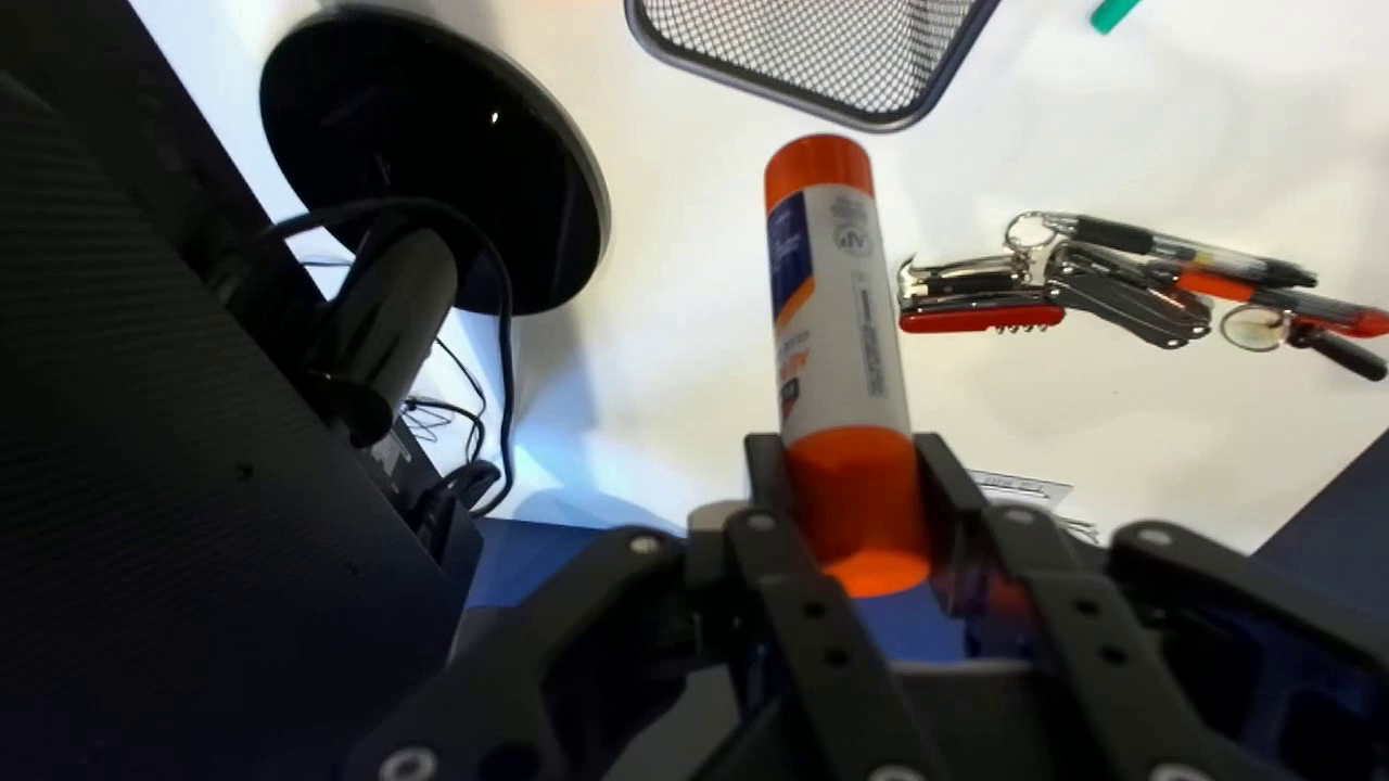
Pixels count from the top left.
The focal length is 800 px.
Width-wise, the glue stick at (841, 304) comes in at 1.0 inches.
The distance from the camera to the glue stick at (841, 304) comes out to 6.6 inches.
